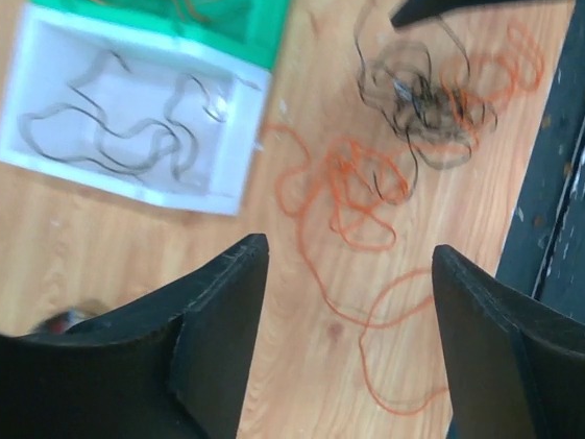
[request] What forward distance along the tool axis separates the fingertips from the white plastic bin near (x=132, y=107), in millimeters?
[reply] 231 millimeters
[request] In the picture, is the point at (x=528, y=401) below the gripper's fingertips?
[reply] yes
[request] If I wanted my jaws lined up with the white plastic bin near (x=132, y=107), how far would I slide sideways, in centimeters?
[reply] left 20 centimeters
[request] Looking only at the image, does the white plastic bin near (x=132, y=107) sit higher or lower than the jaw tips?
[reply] higher
